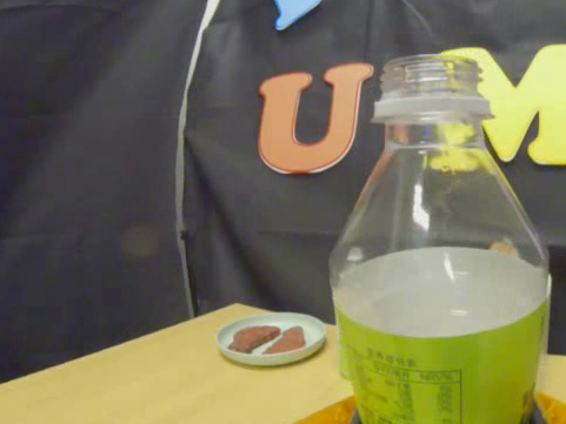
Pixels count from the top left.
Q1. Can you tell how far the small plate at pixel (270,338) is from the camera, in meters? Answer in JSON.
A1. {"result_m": 0.687}

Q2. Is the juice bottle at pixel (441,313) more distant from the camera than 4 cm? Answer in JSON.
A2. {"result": true}

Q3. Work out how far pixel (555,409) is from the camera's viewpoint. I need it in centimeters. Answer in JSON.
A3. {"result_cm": 9.0}

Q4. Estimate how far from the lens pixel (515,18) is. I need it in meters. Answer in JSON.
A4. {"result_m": 0.567}

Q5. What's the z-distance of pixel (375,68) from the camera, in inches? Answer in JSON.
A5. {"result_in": 30.5}

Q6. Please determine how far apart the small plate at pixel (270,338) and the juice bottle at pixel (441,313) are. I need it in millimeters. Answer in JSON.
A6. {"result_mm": 657}

